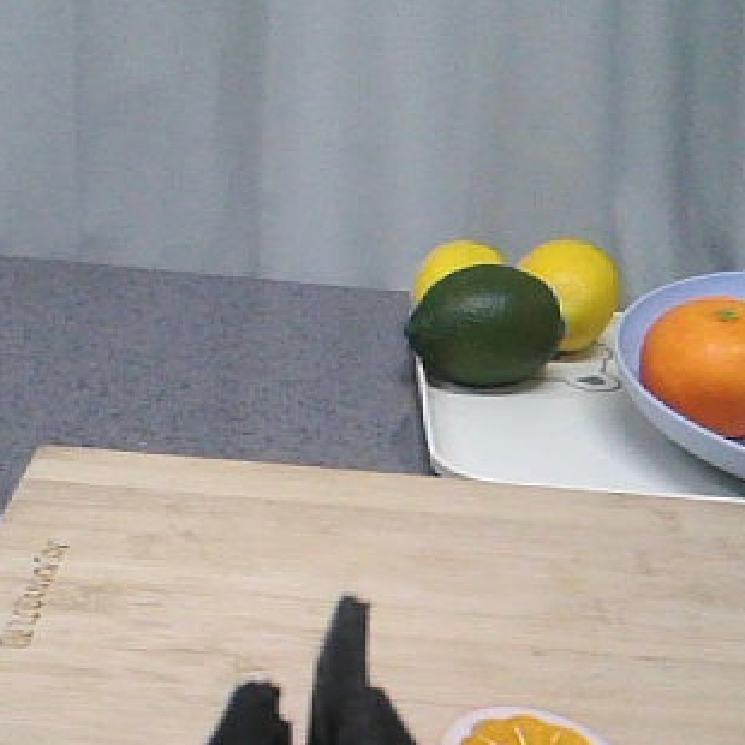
If arms enter from the left and right edges of the photo and the nearer arm always does the grasp, should the right arm take the yellow lemon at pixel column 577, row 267? yes
If you cut the photo in half but wanted to keep the yellow lemon, which half would you keep, left or right? right
